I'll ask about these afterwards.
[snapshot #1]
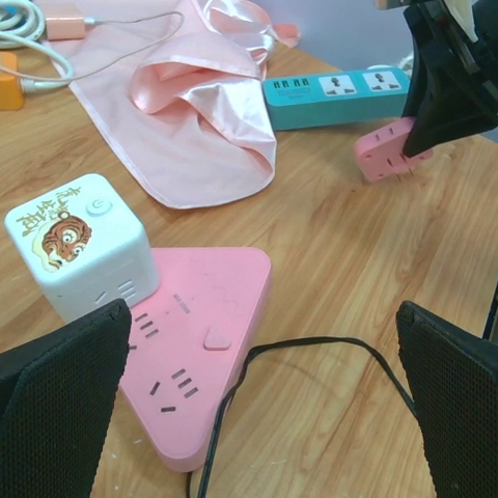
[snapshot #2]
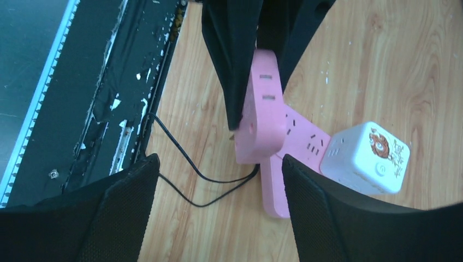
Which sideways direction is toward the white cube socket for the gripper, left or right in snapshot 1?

left

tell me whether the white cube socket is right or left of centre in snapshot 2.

right

